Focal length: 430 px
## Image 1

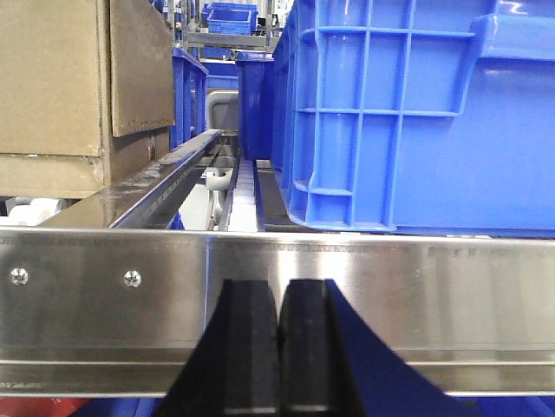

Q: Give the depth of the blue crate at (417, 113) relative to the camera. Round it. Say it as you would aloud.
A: Twenty-eight centimetres.
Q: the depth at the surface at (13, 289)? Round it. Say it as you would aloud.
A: Twenty-two centimetres.
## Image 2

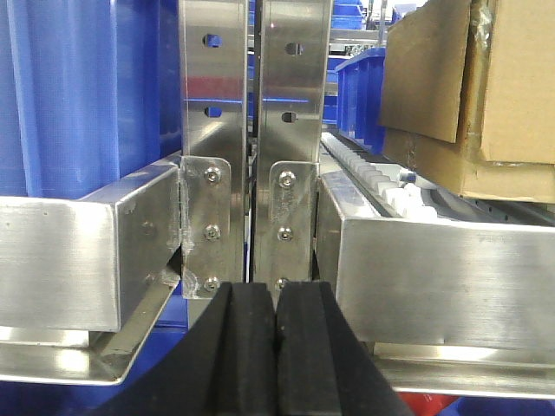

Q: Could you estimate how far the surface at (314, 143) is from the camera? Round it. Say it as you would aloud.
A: Thirty-one centimetres.
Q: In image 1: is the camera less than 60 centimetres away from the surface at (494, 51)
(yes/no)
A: Yes.
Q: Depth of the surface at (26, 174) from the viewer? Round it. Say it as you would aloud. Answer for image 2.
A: Twenty-four centimetres.
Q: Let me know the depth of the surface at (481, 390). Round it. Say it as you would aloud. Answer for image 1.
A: Twenty-four centimetres.
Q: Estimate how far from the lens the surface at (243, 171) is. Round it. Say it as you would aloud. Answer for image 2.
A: Thirty-two centimetres.
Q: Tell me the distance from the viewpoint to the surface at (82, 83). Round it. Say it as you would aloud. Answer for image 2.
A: Twenty-five centimetres.
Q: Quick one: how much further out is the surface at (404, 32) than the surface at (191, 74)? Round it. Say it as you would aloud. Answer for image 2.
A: Twenty-eight centimetres.
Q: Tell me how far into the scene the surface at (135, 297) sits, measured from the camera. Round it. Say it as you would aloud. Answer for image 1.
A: Twenty-three centimetres.
